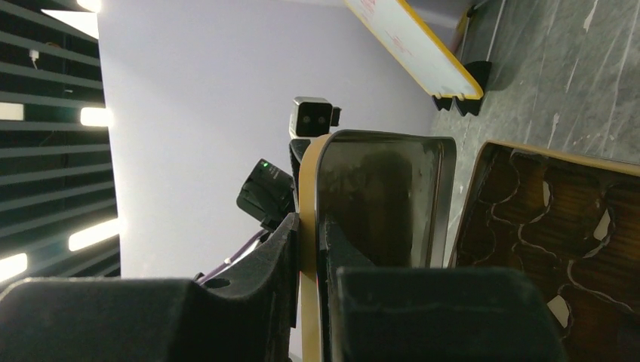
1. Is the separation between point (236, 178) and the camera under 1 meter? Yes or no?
Yes
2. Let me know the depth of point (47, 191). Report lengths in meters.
2.264 meters
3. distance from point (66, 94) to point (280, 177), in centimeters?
252.4 centimeters
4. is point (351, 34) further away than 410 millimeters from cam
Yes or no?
Yes
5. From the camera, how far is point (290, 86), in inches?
31.0 inches
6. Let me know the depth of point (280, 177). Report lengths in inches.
16.3 inches
